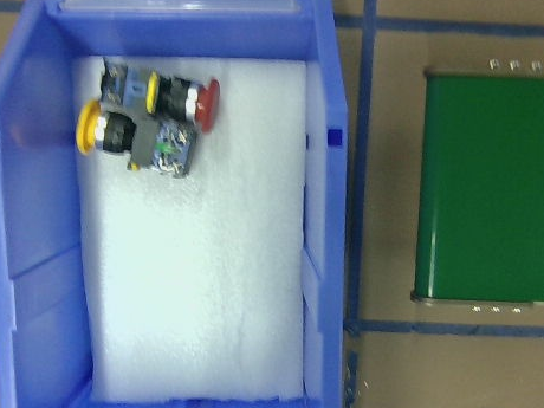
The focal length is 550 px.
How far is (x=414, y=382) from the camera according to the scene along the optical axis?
440mm

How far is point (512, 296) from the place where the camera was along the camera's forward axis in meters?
0.379

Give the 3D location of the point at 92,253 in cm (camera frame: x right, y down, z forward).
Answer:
(-13.1, 3.6, 39.6)

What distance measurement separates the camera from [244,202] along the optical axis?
0.397 metres

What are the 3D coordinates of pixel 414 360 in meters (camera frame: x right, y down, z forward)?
(0.115, 0.126, 0.438)

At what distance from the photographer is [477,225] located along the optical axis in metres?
0.378

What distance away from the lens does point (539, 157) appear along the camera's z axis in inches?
14.92

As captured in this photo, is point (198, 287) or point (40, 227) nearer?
point (40, 227)

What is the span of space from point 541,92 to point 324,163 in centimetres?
17.6

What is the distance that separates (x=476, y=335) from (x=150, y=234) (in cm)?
26.8

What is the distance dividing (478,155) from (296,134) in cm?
12.7

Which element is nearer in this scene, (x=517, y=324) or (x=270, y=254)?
(x=270, y=254)

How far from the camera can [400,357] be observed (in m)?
0.438

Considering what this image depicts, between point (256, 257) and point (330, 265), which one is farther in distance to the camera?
point (256, 257)

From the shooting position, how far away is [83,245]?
0.397 meters

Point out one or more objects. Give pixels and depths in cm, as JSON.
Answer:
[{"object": "blue bin", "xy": [23, 180], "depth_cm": 32.5}]

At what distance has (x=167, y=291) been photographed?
15.73 inches

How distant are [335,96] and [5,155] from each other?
190 mm
